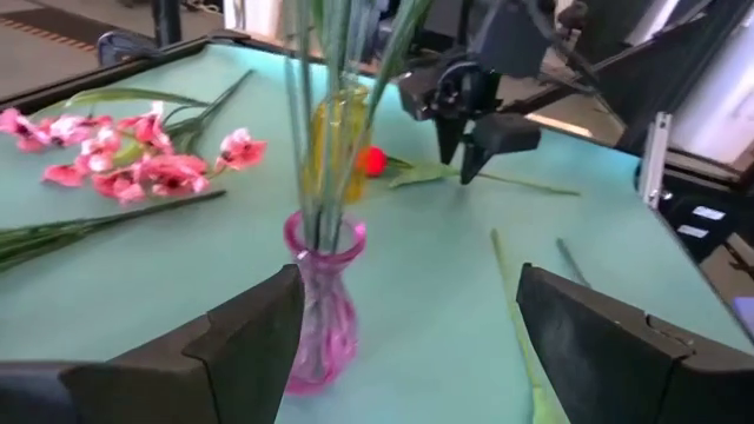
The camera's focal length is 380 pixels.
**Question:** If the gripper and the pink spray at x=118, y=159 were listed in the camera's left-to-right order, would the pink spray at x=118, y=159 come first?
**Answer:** yes

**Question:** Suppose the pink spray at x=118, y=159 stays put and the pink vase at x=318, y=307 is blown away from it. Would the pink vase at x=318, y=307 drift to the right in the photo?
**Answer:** yes

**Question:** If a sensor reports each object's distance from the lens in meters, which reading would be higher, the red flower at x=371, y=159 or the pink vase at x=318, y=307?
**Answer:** the red flower

